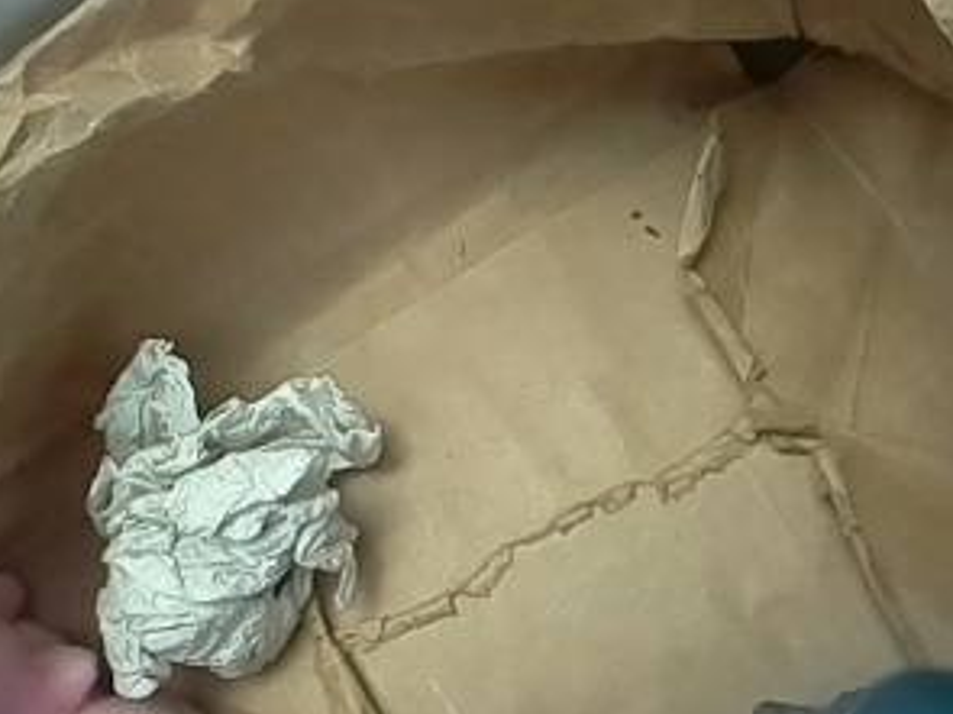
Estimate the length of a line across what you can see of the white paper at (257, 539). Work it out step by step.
Real size ≈ 5.6 cm
Endpoints: (88, 509), (355, 557)
Size in the image = √((355 − 88)² + (557 − 509)²) = 271 px
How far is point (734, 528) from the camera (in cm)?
22.6
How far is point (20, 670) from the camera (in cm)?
21.5
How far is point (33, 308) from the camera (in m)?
0.217
